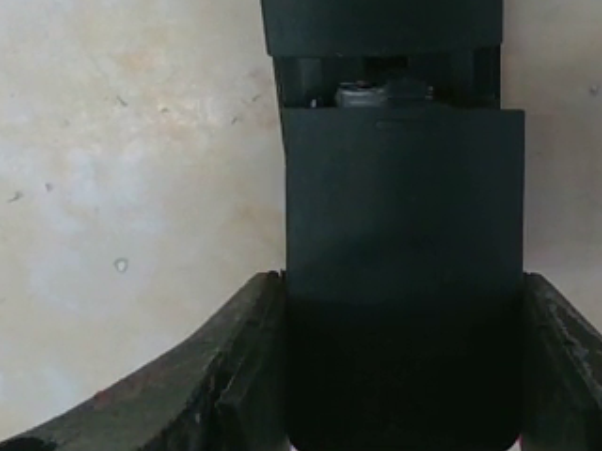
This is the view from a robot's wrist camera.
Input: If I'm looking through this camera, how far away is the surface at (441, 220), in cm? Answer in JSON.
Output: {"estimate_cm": 12.4}
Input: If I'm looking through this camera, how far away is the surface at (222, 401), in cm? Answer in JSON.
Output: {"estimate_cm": 9.6}
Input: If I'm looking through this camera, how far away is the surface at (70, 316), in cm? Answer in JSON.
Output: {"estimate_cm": 17.2}
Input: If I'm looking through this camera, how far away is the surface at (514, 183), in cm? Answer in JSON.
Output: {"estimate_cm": 12.4}
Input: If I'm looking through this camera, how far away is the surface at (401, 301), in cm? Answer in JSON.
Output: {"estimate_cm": 12.6}
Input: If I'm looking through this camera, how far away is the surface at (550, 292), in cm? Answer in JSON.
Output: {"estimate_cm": 12.7}
